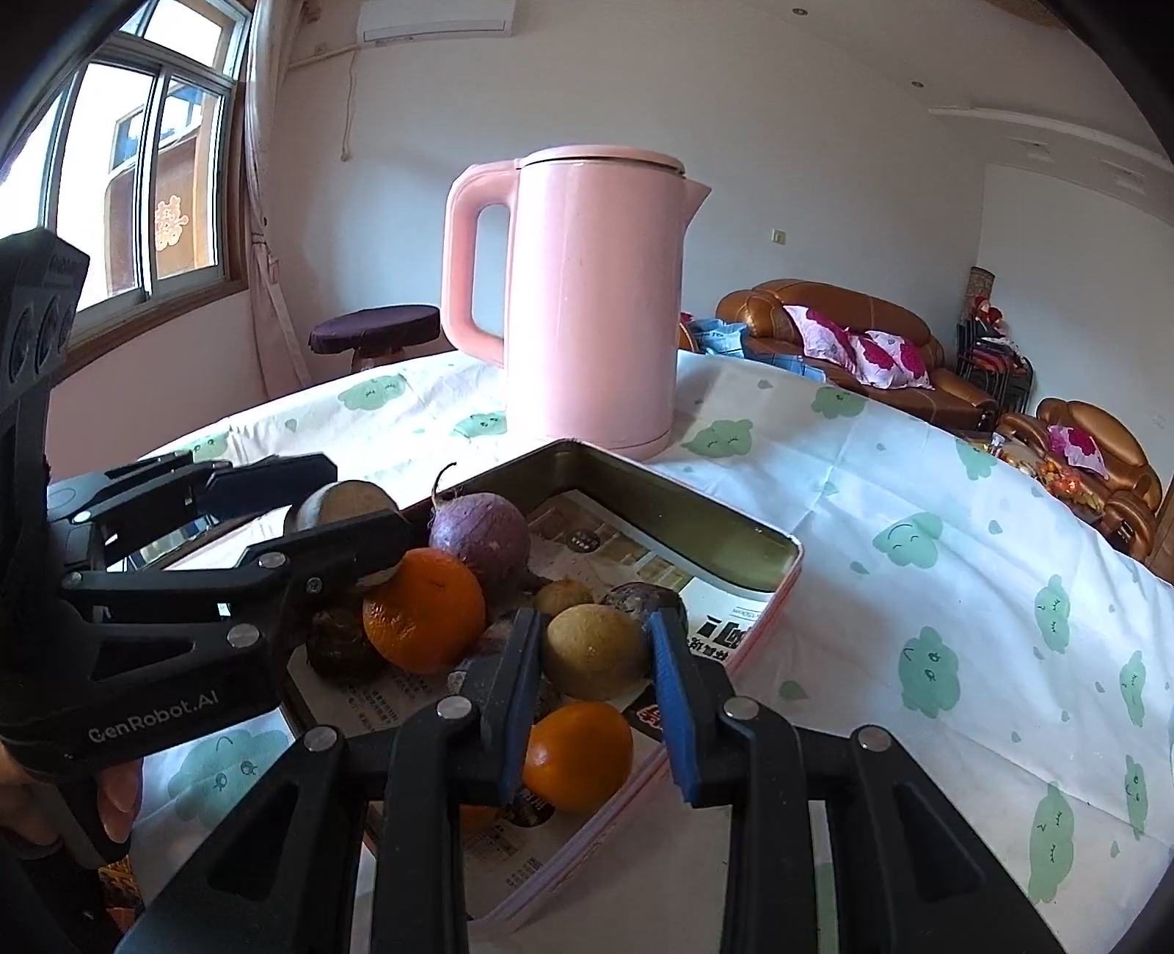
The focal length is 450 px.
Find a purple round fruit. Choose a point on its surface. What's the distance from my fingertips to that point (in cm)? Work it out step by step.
Where the fingertips would meet: at (596, 629), depth ≈ 12.9 cm
Purple round fruit: at (481, 539), depth ≈ 18.0 cm
Ahead = object depth - fingertip depth = 18.0 - 12.9 = 5.1 cm
Right of the fingertips ≈ -4.6 cm
Down from the fingertips ≈ -2.3 cm
Distance = √(ahead² + right² + down²) = √(5.1² + (-4.6)² + (-2.3)²) = 7.2 cm
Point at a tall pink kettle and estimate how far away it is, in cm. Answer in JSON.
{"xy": [594, 301], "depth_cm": 27.4}
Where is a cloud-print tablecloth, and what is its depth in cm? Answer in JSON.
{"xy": [916, 587], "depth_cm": 22.9}
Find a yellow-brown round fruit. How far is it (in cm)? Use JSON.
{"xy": [594, 649], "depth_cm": 10.3}
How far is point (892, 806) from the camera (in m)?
0.045
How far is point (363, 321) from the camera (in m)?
1.709
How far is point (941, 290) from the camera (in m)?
2.686
